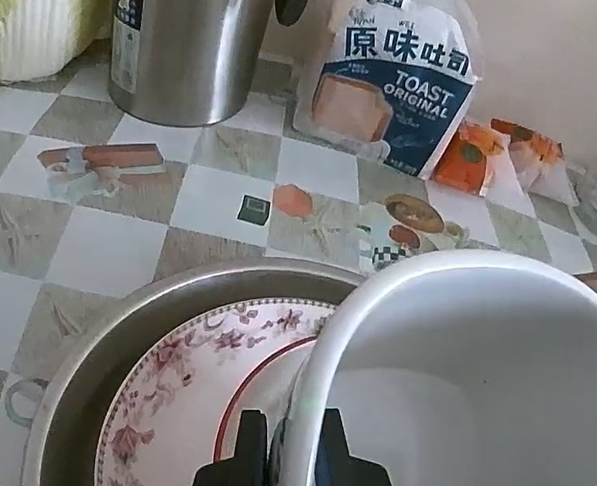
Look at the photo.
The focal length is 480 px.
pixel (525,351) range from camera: 131 millimeters
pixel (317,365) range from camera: 89 millimeters
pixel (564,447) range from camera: 122 millimeters
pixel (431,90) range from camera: 343 millimeters
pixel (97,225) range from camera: 290 millimeters
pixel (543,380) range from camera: 131 millimeters
